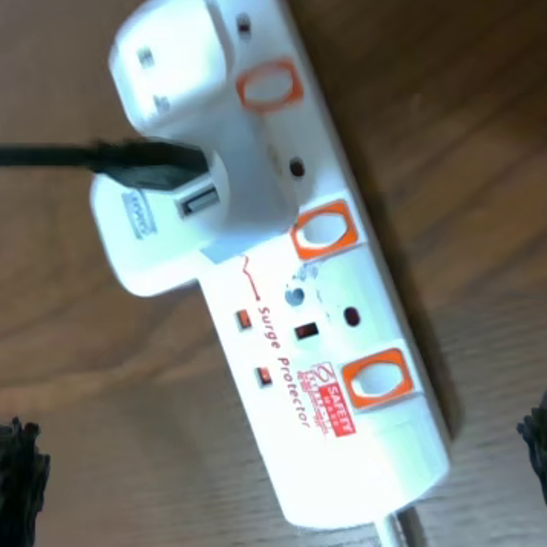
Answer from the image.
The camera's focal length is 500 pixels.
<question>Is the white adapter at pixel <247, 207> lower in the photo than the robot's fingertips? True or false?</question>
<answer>False.</answer>
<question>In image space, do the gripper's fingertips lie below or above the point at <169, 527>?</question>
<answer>Above.</answer>
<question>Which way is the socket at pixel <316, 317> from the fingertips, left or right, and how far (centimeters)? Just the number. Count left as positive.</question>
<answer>-1.7</answer>
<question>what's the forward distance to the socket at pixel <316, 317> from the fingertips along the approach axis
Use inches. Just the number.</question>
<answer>3.1</answer>
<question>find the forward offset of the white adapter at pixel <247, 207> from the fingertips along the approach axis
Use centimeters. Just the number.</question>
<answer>6.8</answer>
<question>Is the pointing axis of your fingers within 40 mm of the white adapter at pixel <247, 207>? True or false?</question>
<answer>True.</answer>
